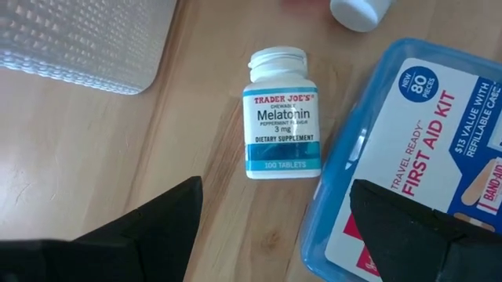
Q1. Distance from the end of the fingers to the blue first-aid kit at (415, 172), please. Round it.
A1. 9 cm

